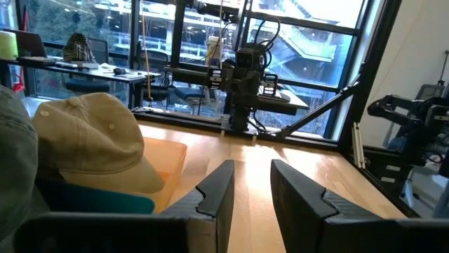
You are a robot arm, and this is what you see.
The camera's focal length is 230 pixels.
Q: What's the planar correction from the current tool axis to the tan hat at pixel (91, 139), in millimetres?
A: 185 millimeters to the left and 57 millimeters down
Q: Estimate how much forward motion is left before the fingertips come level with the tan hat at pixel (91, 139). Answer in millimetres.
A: Approx. 172 millimeters
